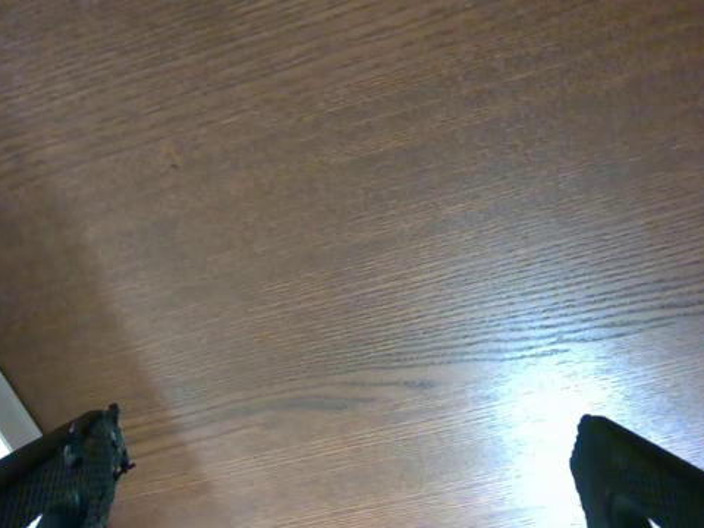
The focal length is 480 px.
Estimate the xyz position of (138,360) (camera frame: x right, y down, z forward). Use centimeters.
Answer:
(-12.2, 5.5, 26.9)

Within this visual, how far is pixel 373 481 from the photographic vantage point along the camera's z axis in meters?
0.29

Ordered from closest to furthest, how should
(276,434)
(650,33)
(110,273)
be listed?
1. (650,33)
2. (110,273)
3. (276,434)

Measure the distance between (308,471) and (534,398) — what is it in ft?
0.47

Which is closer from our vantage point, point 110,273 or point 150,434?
point 110,273

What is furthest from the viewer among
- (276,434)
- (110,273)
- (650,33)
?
(276,434)

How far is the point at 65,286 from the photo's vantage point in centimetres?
25.6

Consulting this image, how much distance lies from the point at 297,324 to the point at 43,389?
158 millimetres

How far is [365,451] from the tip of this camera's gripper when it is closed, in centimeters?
20.8

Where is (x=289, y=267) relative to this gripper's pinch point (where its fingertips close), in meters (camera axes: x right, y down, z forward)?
(-0.031, -0.033, 0.157)

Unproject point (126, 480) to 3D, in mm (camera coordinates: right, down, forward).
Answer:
(-142, 136, 295)

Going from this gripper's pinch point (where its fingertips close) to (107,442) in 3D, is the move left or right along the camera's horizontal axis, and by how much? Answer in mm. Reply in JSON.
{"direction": "left", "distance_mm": 45}

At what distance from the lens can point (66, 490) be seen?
0.08m

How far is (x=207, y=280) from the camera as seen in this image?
255 mm

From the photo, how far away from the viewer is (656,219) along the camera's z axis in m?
0.24

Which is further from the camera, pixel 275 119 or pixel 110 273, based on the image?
pixel 110 273

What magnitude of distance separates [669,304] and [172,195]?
269 millimetres

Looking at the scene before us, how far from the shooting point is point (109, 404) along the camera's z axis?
0.28 m

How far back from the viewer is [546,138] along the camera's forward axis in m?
0.23

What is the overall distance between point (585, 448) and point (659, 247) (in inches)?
7.82

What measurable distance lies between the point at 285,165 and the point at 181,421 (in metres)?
0.17

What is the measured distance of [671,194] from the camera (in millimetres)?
239

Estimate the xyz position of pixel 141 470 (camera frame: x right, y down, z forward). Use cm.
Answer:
(-13.1, 12.8, 29.2)

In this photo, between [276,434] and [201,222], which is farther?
[276,434]

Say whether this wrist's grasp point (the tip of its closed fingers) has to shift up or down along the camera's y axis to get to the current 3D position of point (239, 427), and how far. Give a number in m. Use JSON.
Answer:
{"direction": "down", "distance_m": 0.063}

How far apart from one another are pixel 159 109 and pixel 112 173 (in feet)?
0.14

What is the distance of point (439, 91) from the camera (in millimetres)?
225
